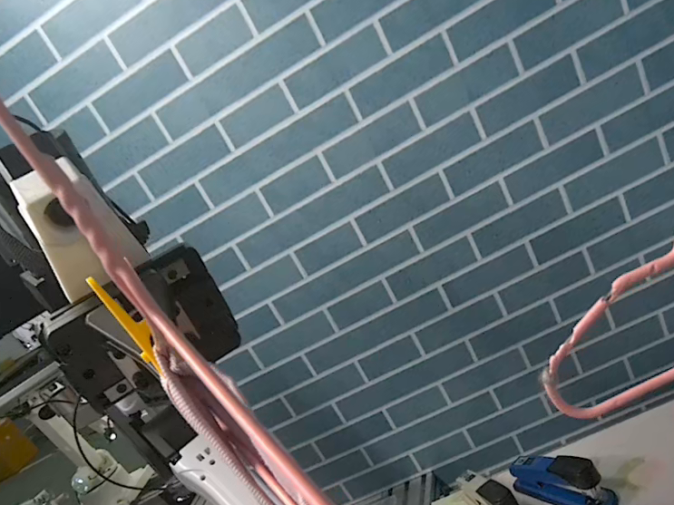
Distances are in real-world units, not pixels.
measured distance the point at <534, 392> to the point at <445, 251>:
231 millimetres.
Euclidean distance the point at <219, 181> to the point at <245, 197>:
33 millimetres.
estimated 3D distance, the point at <238, 297> to the point at <649, 447>:
563 millimetres.
the point at <238, 297> vs the point at <646, 185> nearer:
The point at <646, 185>.
camera-to-point at <245, 197> distance:
823 millimetres.
the point at <534, 392> range from camera:
825 millimetres.
farther item, the point at <219, 181> vs the point at <649, 447>:
The point at <219, 181>.
the point at <445, 251> z distance from camera:
795 millimetres.
